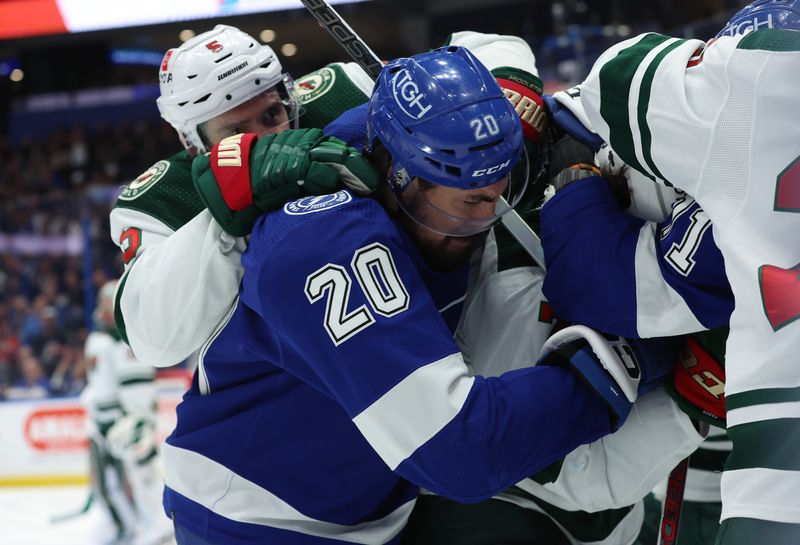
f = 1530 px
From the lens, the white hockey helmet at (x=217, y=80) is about 276 centimeters away.
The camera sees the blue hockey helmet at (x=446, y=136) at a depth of 205 centimeters.
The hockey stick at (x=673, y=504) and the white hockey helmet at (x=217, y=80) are 111 centimeters apart.
